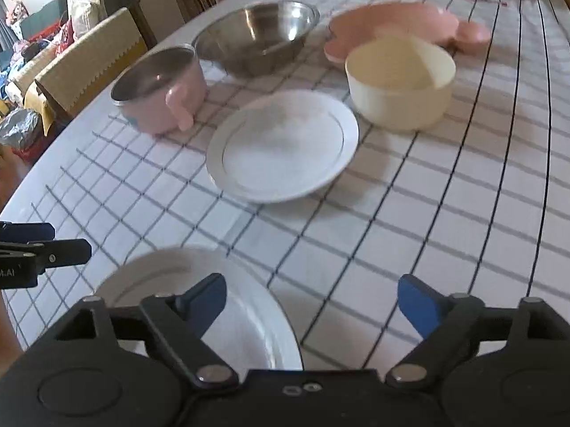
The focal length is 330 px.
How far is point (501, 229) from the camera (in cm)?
25.1
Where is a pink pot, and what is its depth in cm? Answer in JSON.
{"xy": [161, 91], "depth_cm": 33.1}
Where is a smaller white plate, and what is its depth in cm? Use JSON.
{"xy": [283, 146], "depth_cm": 34.5}
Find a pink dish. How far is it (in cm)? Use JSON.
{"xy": [391, 22], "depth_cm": 46.9}
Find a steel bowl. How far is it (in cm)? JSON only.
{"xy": [256, 33], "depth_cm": 47.8}
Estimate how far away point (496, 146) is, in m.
0.303
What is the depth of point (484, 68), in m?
0.384
